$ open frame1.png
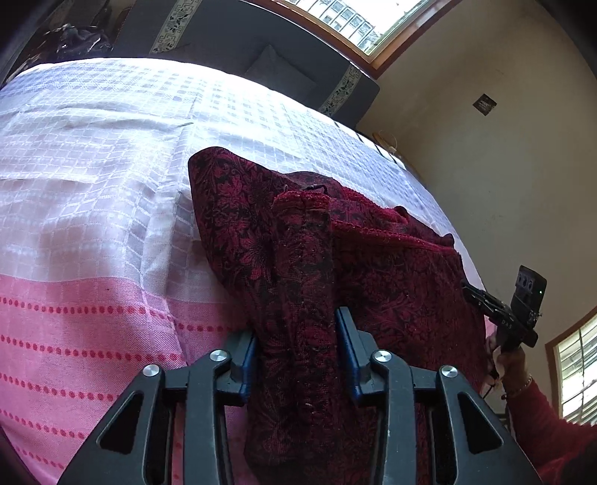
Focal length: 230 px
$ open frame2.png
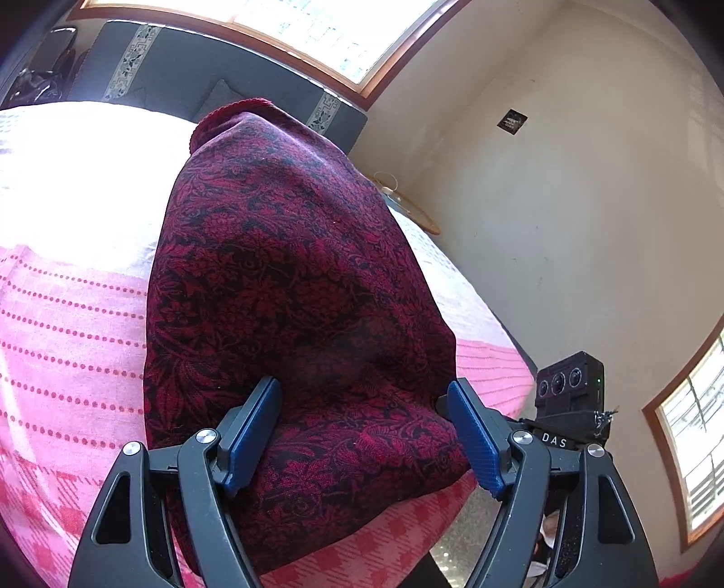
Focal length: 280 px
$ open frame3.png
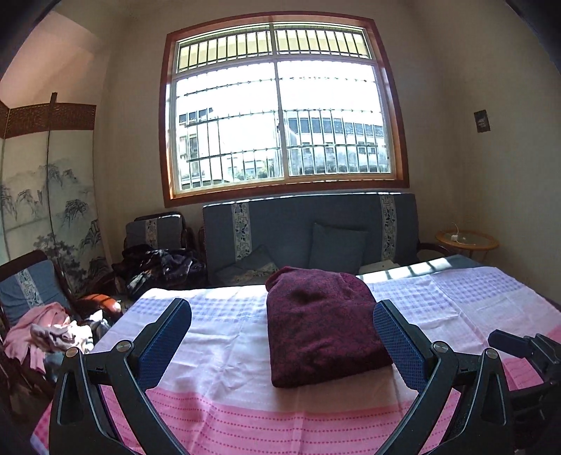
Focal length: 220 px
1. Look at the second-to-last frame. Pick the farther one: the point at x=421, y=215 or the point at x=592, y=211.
point at x=421, y=215
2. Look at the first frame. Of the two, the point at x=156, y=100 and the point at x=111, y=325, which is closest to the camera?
point at x=111, y=325
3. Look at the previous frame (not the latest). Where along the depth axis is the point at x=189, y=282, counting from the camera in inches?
4.1
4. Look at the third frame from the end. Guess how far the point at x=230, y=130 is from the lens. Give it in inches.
9.0
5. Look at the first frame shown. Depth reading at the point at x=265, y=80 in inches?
33.5
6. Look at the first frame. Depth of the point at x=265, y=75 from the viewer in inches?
32.8
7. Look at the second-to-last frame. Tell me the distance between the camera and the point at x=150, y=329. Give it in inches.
3.9
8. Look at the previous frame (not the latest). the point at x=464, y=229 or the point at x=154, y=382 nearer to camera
point at x=154, y=382
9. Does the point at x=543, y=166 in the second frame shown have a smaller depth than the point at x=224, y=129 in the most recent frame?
yes
